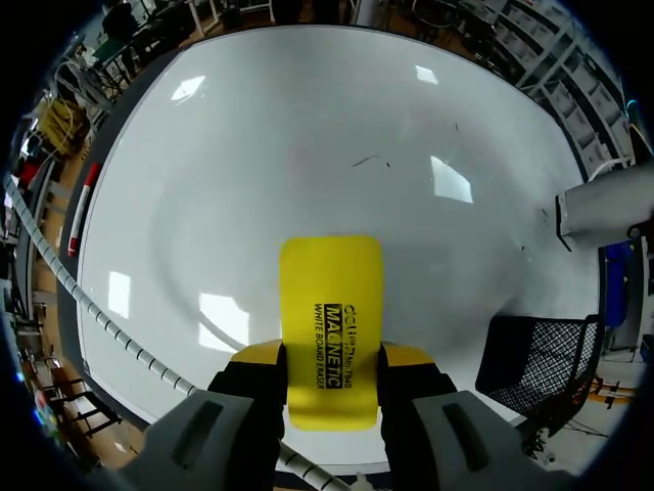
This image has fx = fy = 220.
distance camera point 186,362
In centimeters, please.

Point 186,362 sits about 12.5 cm away.

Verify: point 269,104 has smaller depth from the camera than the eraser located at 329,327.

Nope.

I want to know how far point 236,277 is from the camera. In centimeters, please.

Looks like 14.0 cm.

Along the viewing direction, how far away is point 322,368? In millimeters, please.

The depth is 87 mm.

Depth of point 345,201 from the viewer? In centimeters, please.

Approximately 15.4 cm.

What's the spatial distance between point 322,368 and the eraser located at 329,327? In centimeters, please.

I'd say 2.0 cm.

